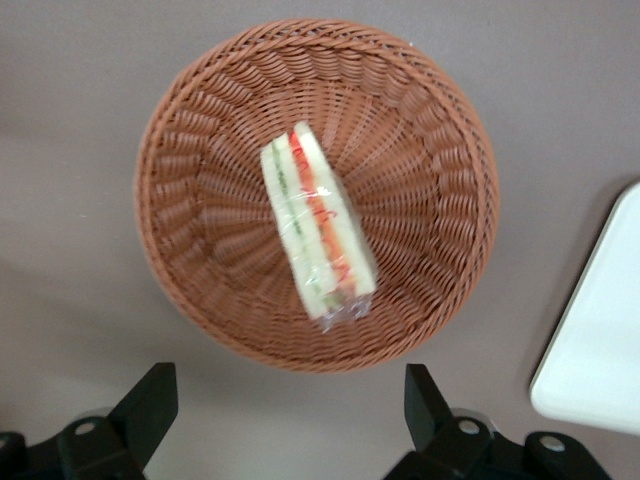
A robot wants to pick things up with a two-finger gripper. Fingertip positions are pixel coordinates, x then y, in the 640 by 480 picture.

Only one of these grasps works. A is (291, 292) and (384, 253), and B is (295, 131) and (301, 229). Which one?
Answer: A

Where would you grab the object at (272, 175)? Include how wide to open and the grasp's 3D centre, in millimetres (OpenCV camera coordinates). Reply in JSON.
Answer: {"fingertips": [[286, 268], [365, 228]], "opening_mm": 64, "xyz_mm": [1, 3, 275]}

